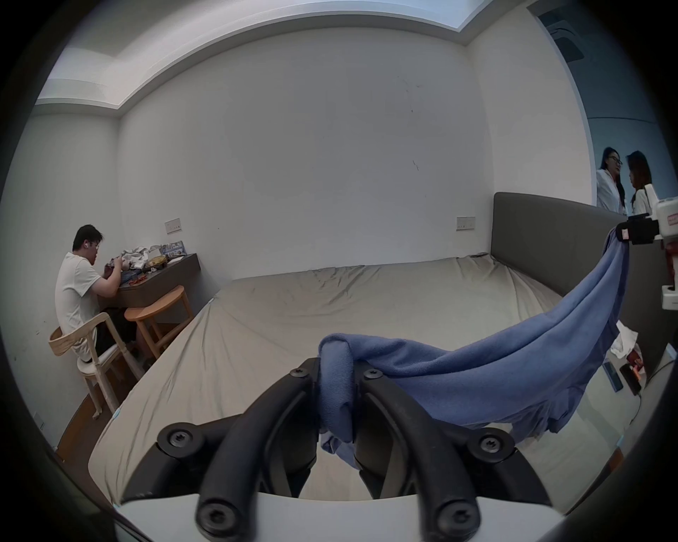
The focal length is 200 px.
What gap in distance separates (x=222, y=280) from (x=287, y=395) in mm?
1538

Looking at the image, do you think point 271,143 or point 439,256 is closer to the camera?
point 271,143

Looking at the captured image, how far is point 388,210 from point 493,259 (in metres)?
0.880

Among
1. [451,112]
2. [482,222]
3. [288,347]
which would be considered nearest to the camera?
[288,347]

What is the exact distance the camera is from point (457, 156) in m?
1.073

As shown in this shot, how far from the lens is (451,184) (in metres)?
1.147

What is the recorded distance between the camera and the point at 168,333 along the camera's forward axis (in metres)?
0.870

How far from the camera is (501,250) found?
1143 millimetres

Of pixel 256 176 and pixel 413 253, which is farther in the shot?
pixel 413 253

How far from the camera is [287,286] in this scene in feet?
3.734

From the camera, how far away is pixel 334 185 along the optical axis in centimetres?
114.9

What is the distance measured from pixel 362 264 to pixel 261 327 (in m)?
0.784

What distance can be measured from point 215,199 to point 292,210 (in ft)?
1.845

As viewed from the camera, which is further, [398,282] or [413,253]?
[413,253]

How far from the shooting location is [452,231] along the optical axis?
126.2 centimetres

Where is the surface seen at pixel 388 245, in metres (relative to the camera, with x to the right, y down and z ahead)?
(0.324, -0.175, 1.290)

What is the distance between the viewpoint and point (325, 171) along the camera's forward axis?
3.666 ft

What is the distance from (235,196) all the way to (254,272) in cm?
54.4

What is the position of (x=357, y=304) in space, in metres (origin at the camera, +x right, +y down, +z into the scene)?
(0.081, 0.145, 0.890)

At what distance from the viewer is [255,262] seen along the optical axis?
130.5cm

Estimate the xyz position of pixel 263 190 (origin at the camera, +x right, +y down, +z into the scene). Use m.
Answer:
(-0.475, -0.515, 1.139)

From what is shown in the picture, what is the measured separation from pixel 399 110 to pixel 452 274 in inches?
42.75

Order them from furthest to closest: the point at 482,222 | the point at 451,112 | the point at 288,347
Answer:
the point at 482,222 > the point at 451,112 > the point at 288,347
